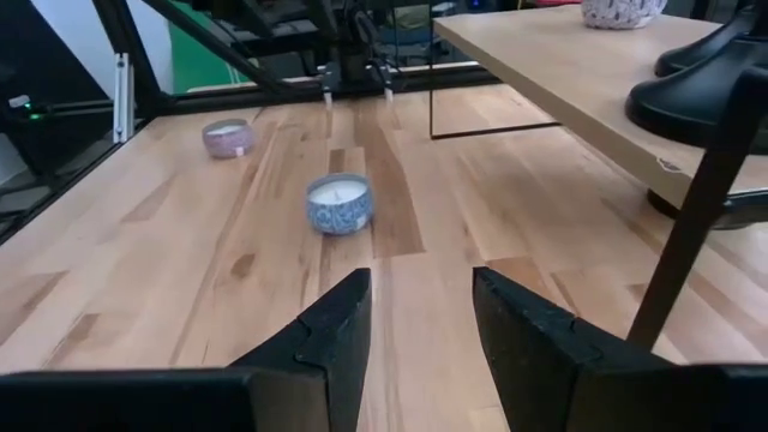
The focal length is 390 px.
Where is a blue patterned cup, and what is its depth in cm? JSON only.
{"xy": [340, 193], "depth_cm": 35.9}
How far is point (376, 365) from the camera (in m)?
0.242
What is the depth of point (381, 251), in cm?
33.5
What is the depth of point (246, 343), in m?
0.263
